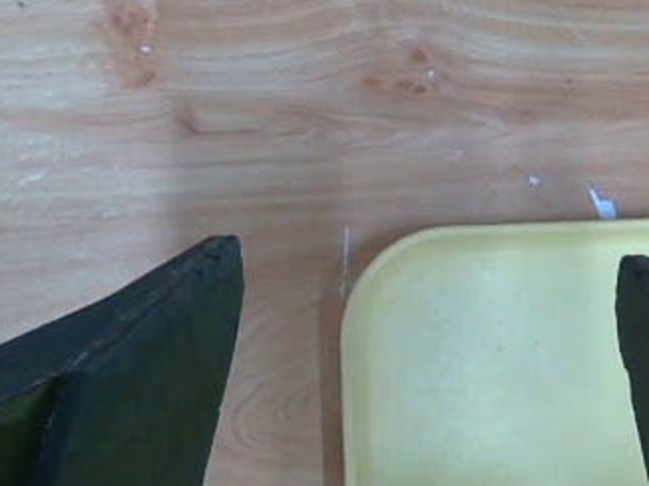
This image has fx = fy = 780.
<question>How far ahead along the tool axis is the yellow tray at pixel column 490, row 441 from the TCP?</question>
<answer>14 millimetres.</answer>
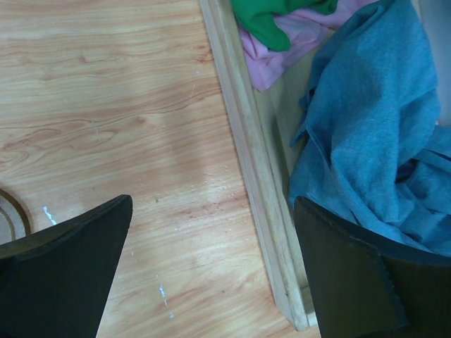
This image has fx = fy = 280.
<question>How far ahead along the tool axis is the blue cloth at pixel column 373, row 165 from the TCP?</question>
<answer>59 millimetres.</answer>
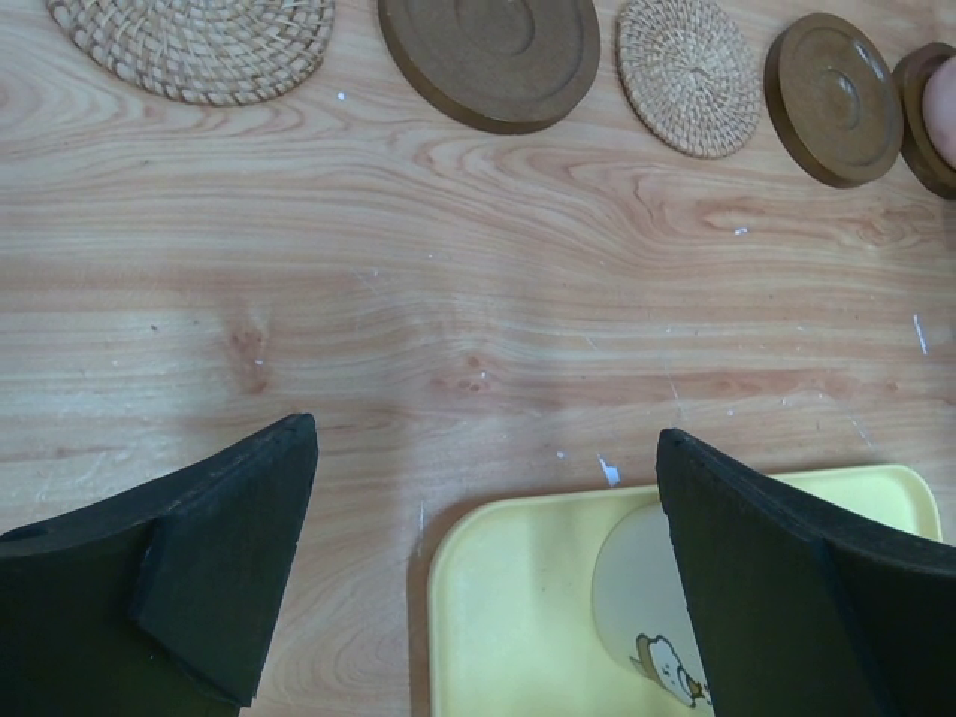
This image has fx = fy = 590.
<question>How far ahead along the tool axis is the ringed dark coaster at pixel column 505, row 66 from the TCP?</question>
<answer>198 millimetres.</answer>
